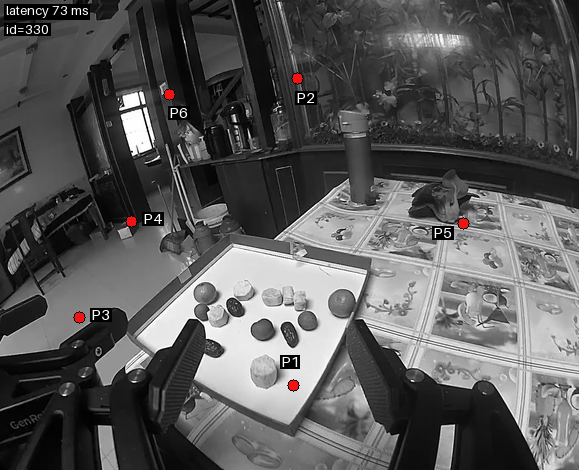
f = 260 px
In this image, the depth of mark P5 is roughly 44 centimeters.
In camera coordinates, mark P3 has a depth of 150 centimeters.
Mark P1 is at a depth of 23 centimeters.
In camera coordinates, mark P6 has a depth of 168 centimeters.
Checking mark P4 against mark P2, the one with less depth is mark P2.
